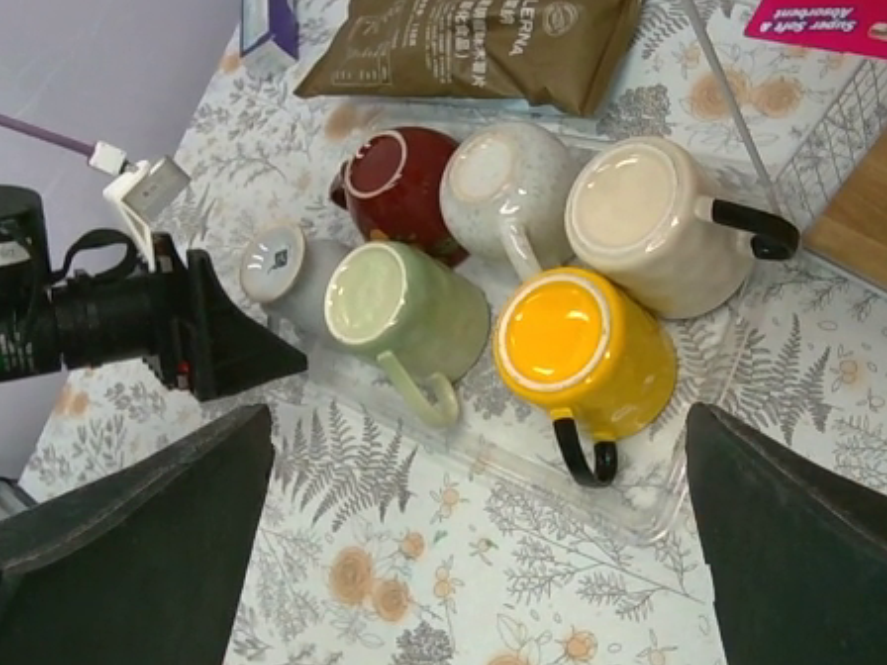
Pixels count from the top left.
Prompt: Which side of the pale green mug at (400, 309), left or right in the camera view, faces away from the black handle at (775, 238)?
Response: left

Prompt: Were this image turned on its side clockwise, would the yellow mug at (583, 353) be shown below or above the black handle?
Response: above

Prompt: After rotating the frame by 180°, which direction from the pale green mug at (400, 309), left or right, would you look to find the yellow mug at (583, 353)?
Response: left

